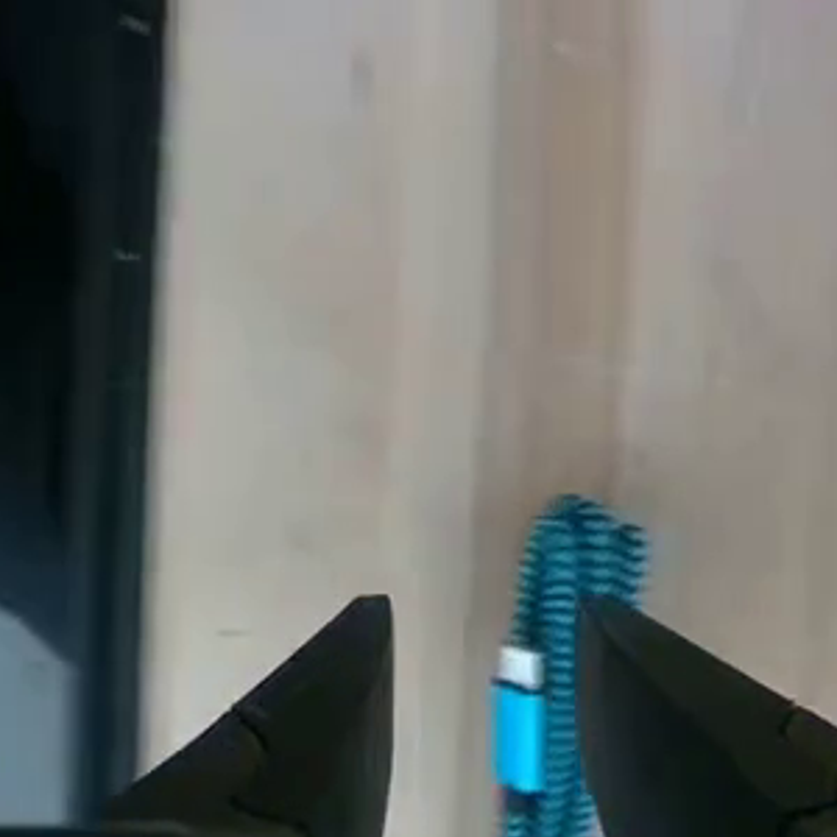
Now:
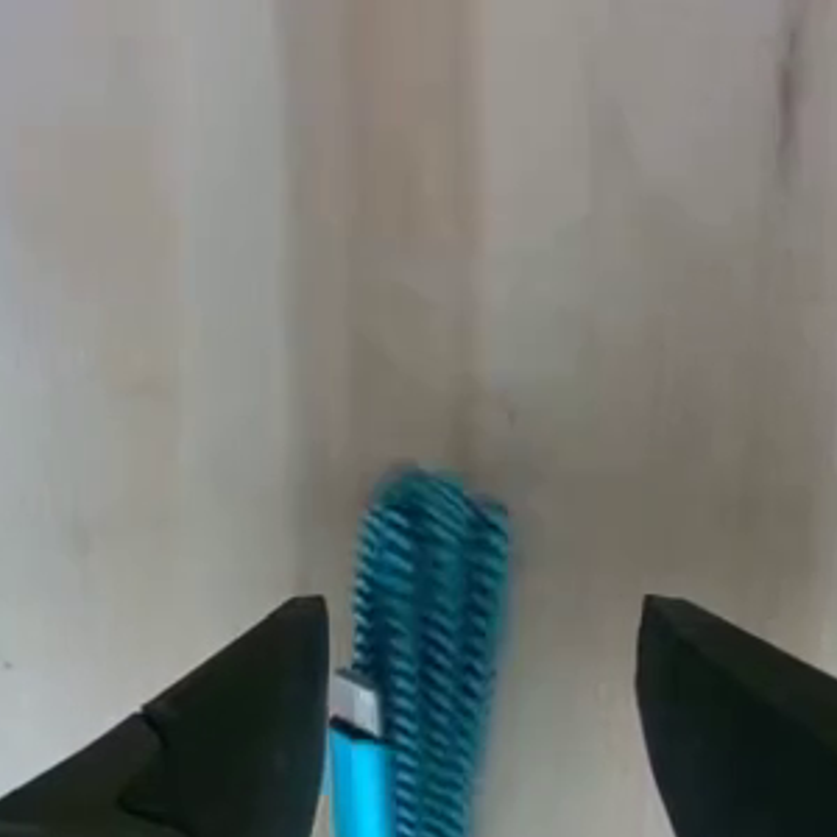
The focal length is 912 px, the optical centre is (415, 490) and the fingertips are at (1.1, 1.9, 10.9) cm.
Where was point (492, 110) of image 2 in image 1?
[640, 247]
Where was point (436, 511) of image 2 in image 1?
[587, 526]
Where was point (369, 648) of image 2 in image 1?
[531, 623]
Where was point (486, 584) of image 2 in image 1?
[624, 580]
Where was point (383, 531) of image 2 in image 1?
[544, 540]
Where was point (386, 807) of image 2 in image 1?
[539, 746]
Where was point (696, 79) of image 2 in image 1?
[790, 236]
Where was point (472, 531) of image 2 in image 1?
[614, 541]
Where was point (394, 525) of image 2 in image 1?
[560, 532]
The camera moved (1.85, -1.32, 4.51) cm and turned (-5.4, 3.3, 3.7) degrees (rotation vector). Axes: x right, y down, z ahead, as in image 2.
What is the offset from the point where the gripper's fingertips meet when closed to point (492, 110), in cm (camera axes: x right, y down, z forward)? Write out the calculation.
Match in image 1: (640, 247)
Lens distortion: small
With the camera's turn undone = (640, 247) rotated by (5.4, -3.3, -3.7) degrees = (572, 143)
Disparity in x = 572 - 492 = 80 px
Pixels from centre = 572 - 415 = 157 px
Depth = (focal length × move right - pixels from centre × move ahead) / disparity = (912 × 1.85 - 157 × 4.51) / 80 = (1687.2 - 708.07) / 80 = 979.13 / 80 = 12.2 cm
Right of the camera = (x - centre x) × depth / focal length = (492 - 415) × 12.2 / 912 = 1.0 cm
Down from the camera = (y - centre y) × depth / focal length = (110 - 490) × 12.2 / 912 = -5.1 cm
From the fingertips = (right, down, depth) - fingertips = (1.0, -5.1, 12.2) - (1.1, 1.9, 10.9) = (-0.1, -7.0, 1.3) cm
Is that point where the fingertips would close? no
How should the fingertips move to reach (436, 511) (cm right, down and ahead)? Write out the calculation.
Match in image 1: (587, 526)
Lens distortion: small
With the camera's turn undone = (587, 526) rotated by (5.4, -3.3, -3.7) degrees = (532, 431)
Disparity in x = 532 - 436 = 96 px
Pixels from centre = 532 - 415 = 117 px
Depth = (focal length × move right - pixels from centre × move ahead) / disparity = (912 × 1.85 - 117 × 4.51) / 96 = (1687.2 - 527.67) / 96 = 1159.53 / 96 = 12.1 cm
Right of the camera = (x - centre x) × depth / focal length = (436 - 415) × 12.1 / 912 = 0.3 cm
Down from the camera = (y - centre y) × depth / focal length = (511 - 490) × 12.1 / 912 = 0.3 cm
From the fingertips = (right, down, depth) - fingertips = (0.3, 0.3, 12.1) - (1.1, 1.9, 10.9) = (-0.8, -1.6, 1.2) cm
Is that point where the fingertips would close? no
